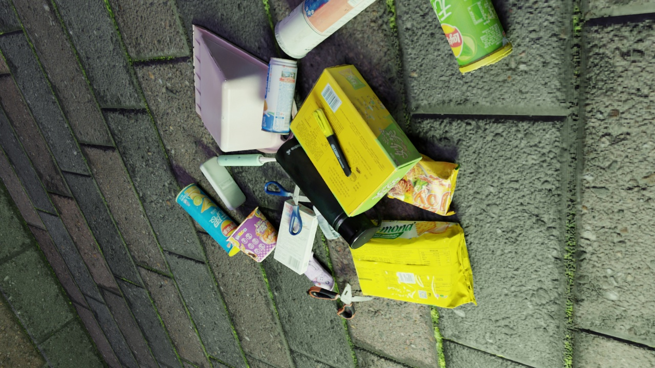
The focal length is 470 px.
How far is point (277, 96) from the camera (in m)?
0.836
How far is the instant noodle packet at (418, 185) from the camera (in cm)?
80.0
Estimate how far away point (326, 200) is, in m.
0.857
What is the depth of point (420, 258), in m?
0.840
